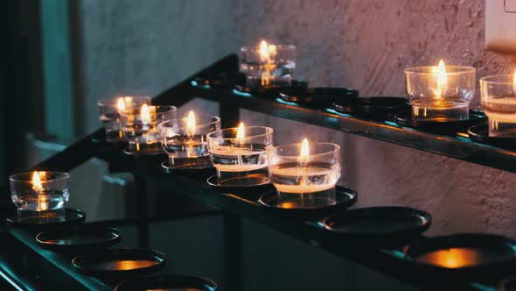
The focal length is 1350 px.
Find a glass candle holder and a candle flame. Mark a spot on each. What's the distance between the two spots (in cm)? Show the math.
Glass candle holder: at (304, 173), depth ~ 110.0 cm
Candle flame: at (442, 77), depth ~ 114.8 cm
Offset in the image plane ~ 14.3 cm
Depth offset = 114.8 - 110.0 = 4.8 cm
Straight-line distance = sqrt(offset in the image plane**2 + depth offset**2) = sqrt(14.3**2 + 4.8**2) = 15.1 cm
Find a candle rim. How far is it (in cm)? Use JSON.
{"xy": [310, 145], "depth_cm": 113.6}
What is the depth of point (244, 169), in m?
1.203
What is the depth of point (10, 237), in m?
1.383
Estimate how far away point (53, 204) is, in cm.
135.9
